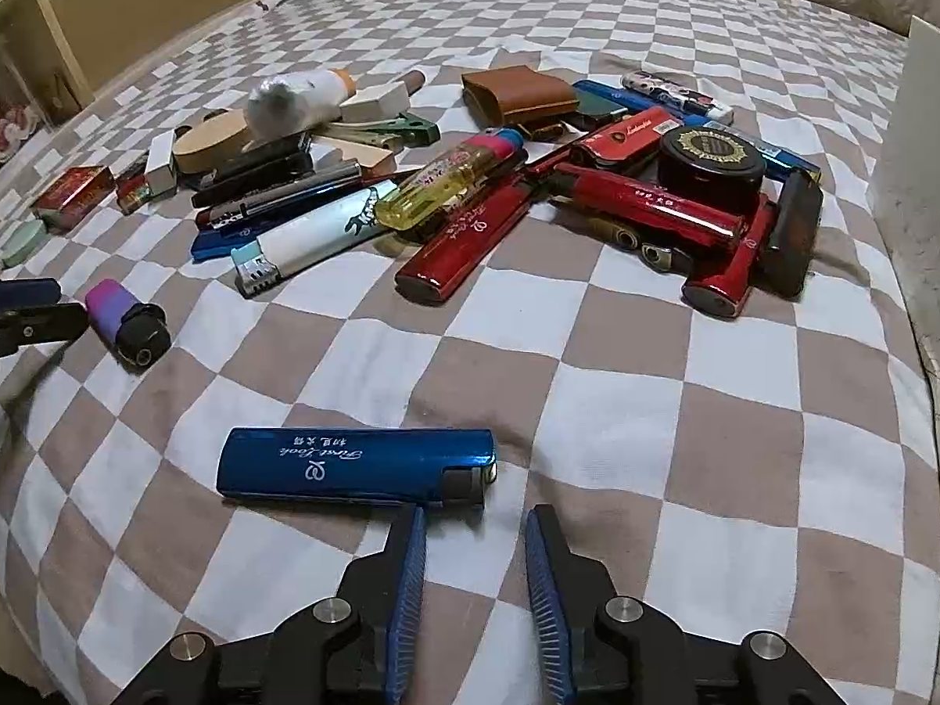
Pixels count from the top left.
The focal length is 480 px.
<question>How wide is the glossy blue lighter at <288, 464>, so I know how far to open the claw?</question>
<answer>2.0 centimeters</answer>
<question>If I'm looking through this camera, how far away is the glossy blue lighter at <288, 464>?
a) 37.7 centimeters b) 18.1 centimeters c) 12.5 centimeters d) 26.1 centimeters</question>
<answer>c)</answer>
